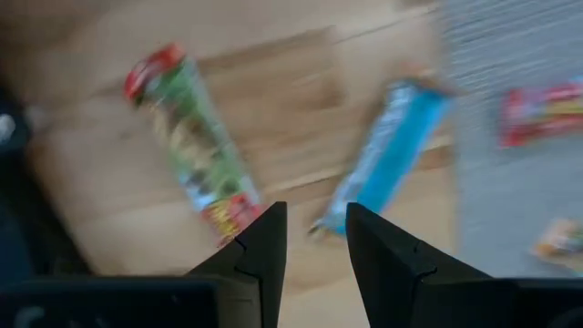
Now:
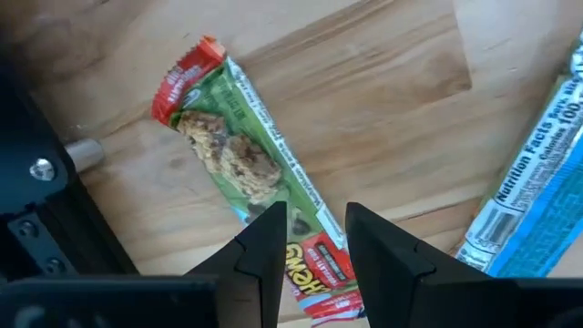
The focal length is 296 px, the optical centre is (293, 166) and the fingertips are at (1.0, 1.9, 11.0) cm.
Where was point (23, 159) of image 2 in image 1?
out of view
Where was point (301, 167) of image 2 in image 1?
[232, 145]
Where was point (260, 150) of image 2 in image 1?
[205, 129]
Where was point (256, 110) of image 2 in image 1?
[204, 101]
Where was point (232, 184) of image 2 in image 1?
[181, 153]
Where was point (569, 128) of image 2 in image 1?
[392, 133]
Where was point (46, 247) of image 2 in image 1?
out of view
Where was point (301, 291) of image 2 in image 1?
[222, 237]
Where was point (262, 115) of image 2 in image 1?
[208, 105]
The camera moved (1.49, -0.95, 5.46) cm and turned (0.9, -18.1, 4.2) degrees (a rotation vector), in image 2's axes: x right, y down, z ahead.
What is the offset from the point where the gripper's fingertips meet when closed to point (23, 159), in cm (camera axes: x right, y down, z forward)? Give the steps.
Match in image 1: out of view, so can't triangulate
Depth ≈ 12.6 cm
Right of the camera ≈ -11.7 cm
Down from the camera ≈ -0.3 cm
From the fingertips = (right, down, depth) − fingertips = (-11.7, -0.3, 12.6) − (1.0, 1.9, 11.0) = (-12.7, -2.2, 1.6) cm
Would the fingertips close on that exact spot? no
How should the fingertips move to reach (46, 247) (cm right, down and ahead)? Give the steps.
Match in image 1: out of view, so can't triangulate
Depth ≈ 14.3 cm
Right of the camera ≈ -12.1 cm
Down from the camera ≈ 4.0 cm
From the fingertips = (right, down, depth) − fingertips = (-12.1, 4.0, 14.3) − (1.0, 1.9, 11.0) = (-13.1, 2.1, 3.3) cm
Would the fingertips close on that exact spot? no
